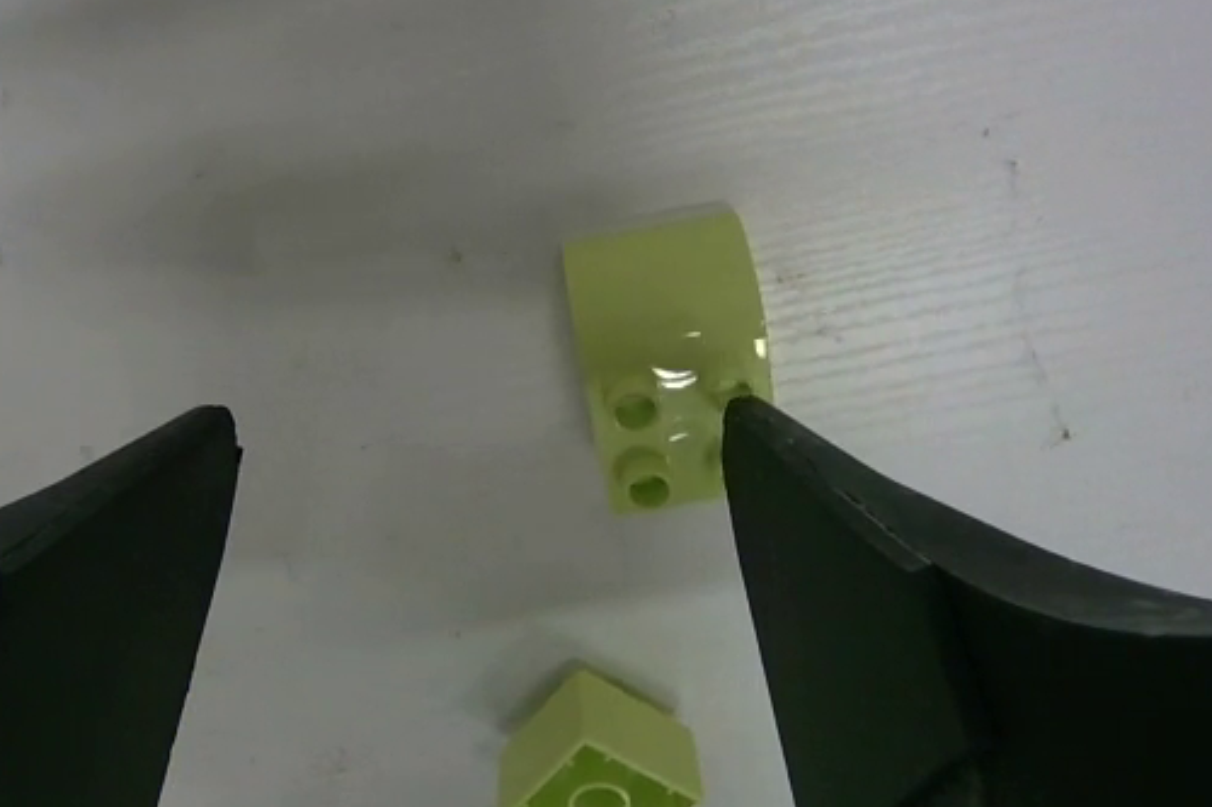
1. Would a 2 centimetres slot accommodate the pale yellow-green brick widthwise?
Nope.
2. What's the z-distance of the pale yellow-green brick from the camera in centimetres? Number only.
16.4
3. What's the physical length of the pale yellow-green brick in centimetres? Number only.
4.9
